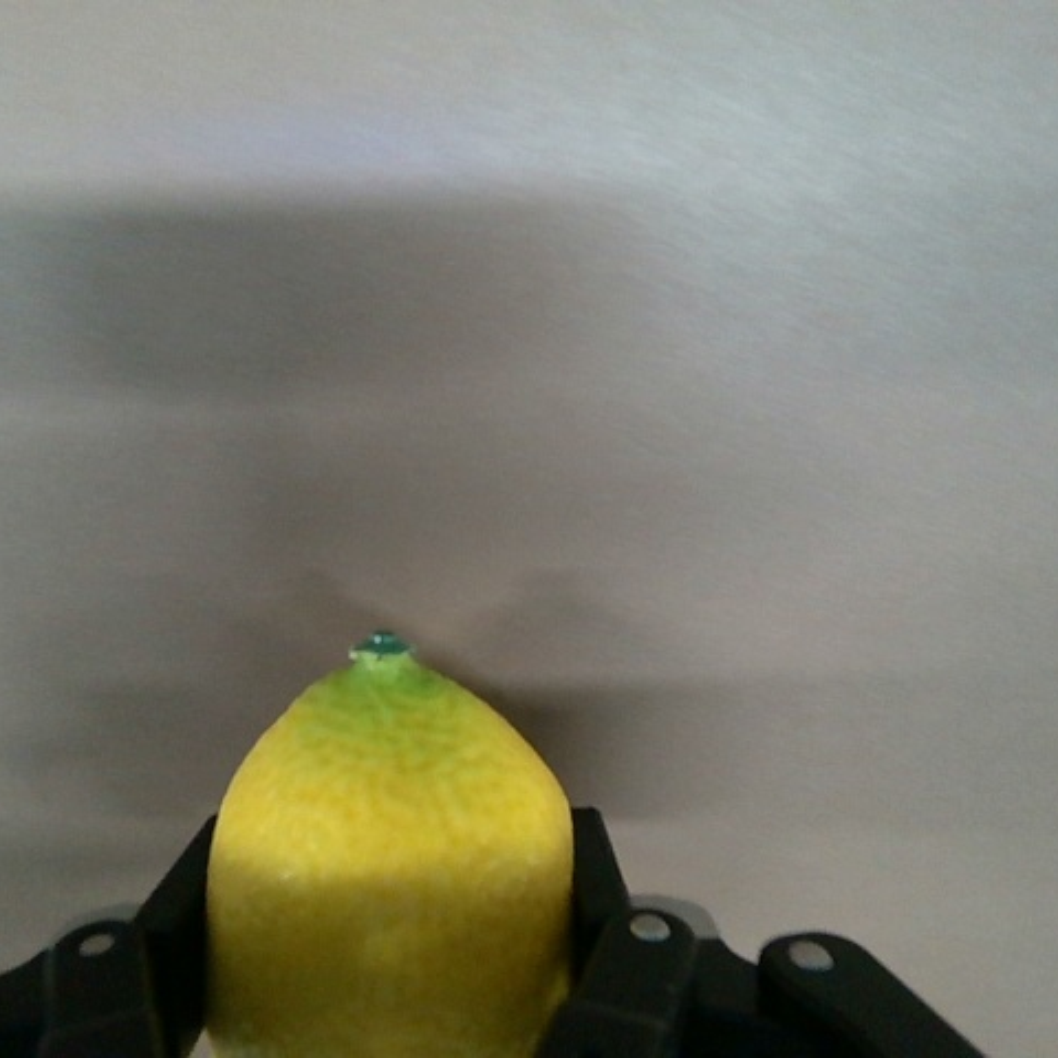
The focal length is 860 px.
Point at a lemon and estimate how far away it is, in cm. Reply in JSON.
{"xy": [389, 898], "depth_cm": 11.2}
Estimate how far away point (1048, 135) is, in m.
0.135
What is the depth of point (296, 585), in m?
0.167
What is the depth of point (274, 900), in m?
0.115
